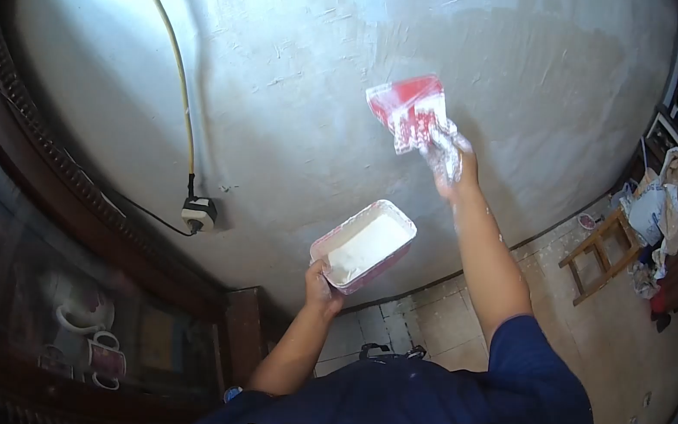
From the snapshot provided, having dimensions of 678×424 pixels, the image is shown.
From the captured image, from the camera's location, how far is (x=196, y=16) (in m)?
0.27

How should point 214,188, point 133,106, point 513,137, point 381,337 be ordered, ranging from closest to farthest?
point 133,106 → point 214,188 → point 513,137 → point 381,337

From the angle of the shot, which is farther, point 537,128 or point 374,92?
point 537,128

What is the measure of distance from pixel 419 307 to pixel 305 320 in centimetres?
122.3

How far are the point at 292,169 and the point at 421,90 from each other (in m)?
0.31

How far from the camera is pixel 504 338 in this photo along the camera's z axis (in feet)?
0.94

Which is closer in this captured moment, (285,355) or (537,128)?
(285,355)

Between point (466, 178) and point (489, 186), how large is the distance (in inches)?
20.48

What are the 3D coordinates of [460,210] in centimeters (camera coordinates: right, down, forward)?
(18.2, -0.1, 37.1)

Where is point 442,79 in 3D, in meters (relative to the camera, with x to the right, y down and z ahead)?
(0.208, -0.263, 0.454)

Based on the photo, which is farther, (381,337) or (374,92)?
(381,337)

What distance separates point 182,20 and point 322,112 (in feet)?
0.99

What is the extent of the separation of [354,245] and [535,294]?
1620 mm

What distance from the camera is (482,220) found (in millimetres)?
350

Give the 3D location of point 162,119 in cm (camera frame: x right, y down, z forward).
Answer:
(-31.4, -16.2, 37.6)

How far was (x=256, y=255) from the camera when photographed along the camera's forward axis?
787 mm

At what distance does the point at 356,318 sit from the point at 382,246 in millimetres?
1075

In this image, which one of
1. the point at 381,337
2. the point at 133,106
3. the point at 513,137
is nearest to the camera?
the point at 133,106

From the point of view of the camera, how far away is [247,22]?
0.996ft

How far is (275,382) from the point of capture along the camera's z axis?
14.29 inches

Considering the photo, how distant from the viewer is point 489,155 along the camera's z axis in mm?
667

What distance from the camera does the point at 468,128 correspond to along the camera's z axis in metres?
0.57

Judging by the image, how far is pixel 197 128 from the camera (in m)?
0.42
